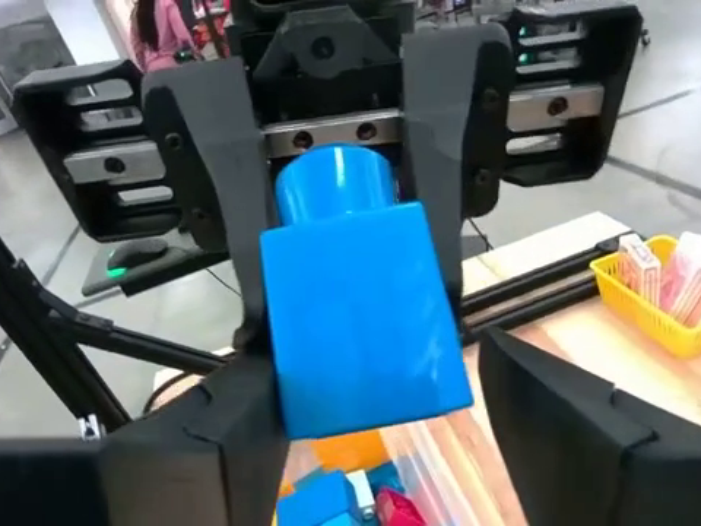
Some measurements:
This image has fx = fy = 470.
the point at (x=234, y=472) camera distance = 6.3 cm.
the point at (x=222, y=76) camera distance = 12.6 cm.
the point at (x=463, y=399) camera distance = 8.0 cm.
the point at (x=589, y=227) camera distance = 77.5 cm.
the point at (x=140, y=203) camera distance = 17.1 cm.
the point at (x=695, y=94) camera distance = 327.1 cm.
